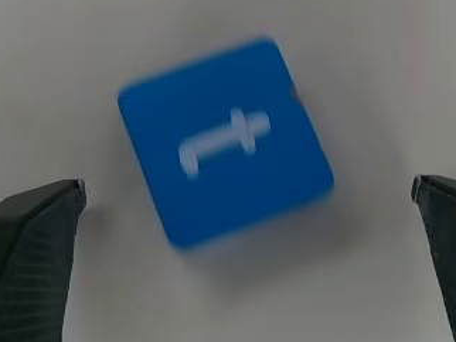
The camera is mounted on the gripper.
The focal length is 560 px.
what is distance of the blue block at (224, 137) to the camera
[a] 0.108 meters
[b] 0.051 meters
a
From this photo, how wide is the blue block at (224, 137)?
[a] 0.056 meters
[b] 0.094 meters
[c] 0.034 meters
c
